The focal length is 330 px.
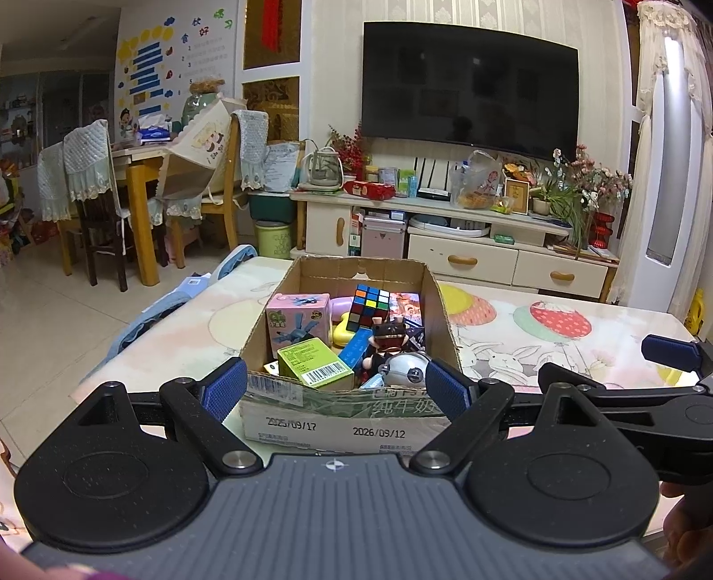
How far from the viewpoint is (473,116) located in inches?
55.90

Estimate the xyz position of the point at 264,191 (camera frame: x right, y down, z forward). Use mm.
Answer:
(-399, -504, 1698)

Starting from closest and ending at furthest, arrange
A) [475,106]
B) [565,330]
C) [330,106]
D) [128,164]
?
[565,330], [128,164], [475,106], [330,106]

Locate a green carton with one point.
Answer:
(314, 364)

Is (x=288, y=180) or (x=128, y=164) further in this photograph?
(x=288, y=180)

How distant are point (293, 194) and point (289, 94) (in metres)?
0.607

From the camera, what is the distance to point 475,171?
4.509 ft

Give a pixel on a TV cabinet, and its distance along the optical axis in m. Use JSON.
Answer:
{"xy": [490, 263], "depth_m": 1.448}

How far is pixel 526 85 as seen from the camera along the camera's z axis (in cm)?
127.1

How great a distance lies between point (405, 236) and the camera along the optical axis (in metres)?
1.525

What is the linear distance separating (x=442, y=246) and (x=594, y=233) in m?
0.905

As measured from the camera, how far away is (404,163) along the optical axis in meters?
1.652

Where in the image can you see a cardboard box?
(343,413)

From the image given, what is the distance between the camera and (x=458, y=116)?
4.737 feet

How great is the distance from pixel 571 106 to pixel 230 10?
2.011 meters

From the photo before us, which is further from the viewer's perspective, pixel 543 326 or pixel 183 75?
pixel 183 75

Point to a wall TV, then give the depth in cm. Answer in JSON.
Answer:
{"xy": [468, 87], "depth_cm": 136.6}

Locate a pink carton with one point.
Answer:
(297,319)

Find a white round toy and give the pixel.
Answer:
(408, 368)

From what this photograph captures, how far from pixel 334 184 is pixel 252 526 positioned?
1.636 meters

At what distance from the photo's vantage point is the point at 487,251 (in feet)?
4.695

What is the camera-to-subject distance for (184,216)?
1620mm

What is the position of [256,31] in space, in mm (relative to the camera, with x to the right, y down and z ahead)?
(-476, -1457, 1469)
